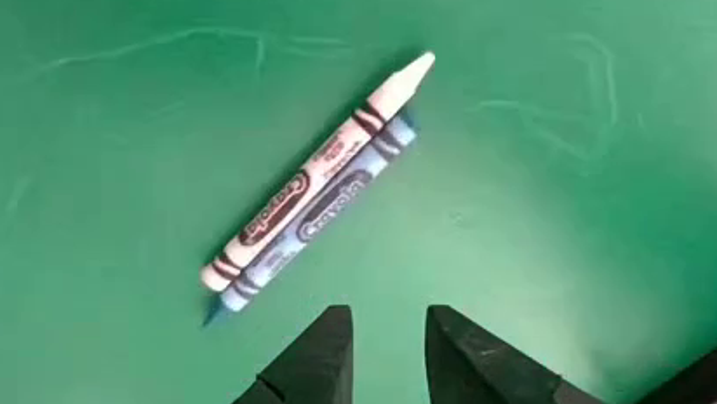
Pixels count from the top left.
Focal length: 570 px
1. What is the distance between the camera and the blue crayon at (x=331, y=206) in cm?
Roughly 16.7 centimeters.
2. In three-dimensional space, how far apart are the blue crayon at (x=331, y=206) and the spot at (x=54, y=401) in cm?
approx 11.6 centimeters
3. What distance separates the spot at (x=195, y=383) from the camera in cm?
The spot at (x=195, y=383) sits about 19.3 centimeters away.
4. Give me the range from the camera to the spot at (x=96, y=366). I need it in cm.
About 18.2 centimeters.
5. Estimate the camera's range to the spot at (x=54, y=401). I need it in cm.
Estimated at 18.4 centimeters.
6. How far does the spot at (x=237, y=56) lie from the point of view of this shot in cm?
Somewhere near 14.9 centimeters.
7. Let me know whether the spot at (x=491, y=159) is farther from the camera than 40 centimeters. Answer yes or no.
No.
8. What's the camera depth reading for the spot at (x=335, y=176) in cm?
16.3 centimeters, roughly.
